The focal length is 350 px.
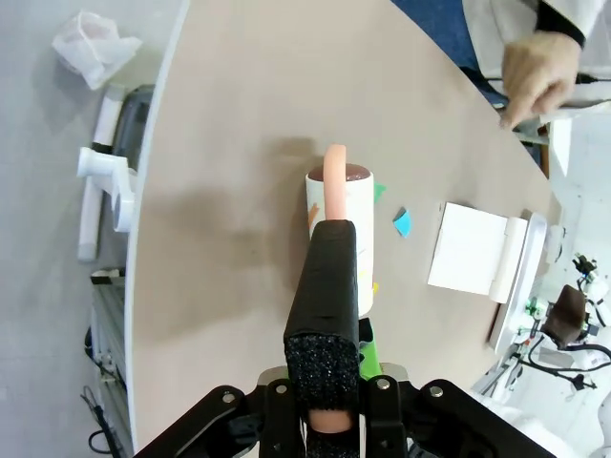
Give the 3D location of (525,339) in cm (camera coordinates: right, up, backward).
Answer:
(141.1, -67.6, -184.0)

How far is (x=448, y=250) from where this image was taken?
1.292ft

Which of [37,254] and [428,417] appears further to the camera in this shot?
[37,254]

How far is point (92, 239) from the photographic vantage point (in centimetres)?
79.3

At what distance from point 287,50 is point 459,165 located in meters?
0.286

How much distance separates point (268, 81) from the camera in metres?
0.197

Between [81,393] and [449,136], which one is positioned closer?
[449,136]

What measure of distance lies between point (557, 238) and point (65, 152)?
288.7cm

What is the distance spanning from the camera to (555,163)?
316.7 centimetres

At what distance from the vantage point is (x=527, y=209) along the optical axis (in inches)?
28.86

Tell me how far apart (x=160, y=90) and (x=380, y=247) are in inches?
9.10

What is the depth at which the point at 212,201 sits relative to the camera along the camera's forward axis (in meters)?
0.194

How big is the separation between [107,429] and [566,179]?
4.303 m

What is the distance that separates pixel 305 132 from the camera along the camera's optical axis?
227 millimetres

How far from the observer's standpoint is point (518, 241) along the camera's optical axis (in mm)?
370

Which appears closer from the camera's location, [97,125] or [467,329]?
[467,329]

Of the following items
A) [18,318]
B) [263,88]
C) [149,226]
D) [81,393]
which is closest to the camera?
[149,226]

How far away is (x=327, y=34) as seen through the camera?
21.7cm

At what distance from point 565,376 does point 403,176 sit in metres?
2.709

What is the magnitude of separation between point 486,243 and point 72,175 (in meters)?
0.895

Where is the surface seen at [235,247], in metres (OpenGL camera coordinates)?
(-0.044, -0.008, -0.212)

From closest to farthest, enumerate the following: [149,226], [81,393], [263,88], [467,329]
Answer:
1. [149,226]
2. [263,88]
3. [467,329]
4. [81,393]

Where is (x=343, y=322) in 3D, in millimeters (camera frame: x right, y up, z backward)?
(11, -25, -95)
